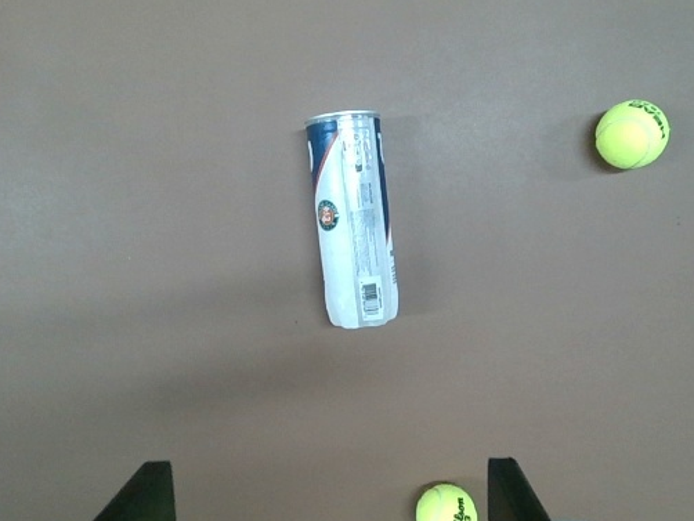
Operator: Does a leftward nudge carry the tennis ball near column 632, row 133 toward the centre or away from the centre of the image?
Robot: toward the centre
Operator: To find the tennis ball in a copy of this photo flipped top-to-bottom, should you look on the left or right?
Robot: right
